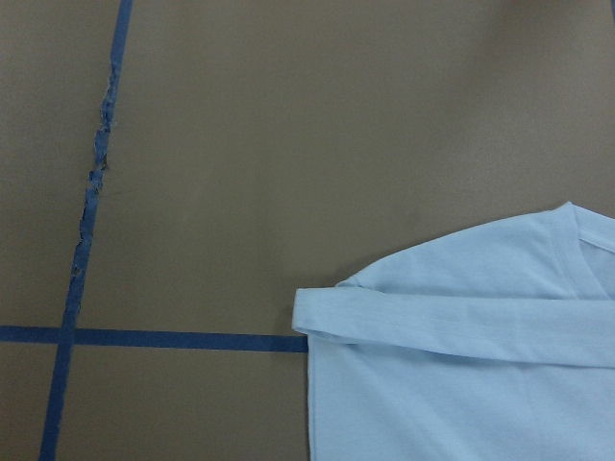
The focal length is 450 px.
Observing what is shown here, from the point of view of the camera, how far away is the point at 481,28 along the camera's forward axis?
0.353m

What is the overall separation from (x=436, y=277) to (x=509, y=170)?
0.331 ft

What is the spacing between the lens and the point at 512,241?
29.7cm

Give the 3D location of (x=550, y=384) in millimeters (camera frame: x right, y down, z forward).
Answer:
(153, 96, 281)

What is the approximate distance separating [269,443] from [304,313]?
80 mm

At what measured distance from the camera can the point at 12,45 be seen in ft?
1.124

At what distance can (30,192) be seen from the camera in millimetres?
311

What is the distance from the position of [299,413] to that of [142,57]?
0.925 feet

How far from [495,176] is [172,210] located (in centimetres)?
22.9

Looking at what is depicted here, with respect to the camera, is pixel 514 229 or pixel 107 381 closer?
pixel 107 381

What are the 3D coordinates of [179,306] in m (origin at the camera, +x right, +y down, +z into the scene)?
(-0.084, 0.048, 0.291)

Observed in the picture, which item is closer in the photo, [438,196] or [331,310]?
[331,310]

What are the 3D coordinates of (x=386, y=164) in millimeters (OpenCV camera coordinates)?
(56, -49, 320)

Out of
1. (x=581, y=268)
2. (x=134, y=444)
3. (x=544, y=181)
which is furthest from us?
(x=544, y=181)

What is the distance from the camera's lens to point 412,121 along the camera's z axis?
330 millimetres

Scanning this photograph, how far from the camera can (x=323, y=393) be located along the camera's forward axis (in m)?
0.278

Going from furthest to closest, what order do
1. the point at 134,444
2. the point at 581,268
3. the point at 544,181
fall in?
the point at 544,181 → the point at 581,268 → the point at 134,444

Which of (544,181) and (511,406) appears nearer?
(511,406)

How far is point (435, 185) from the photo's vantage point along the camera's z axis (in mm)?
317

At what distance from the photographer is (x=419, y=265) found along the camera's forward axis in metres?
0.293

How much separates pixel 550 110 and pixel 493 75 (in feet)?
0.163

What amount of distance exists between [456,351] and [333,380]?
0.079 m

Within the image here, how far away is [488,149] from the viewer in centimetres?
32.5
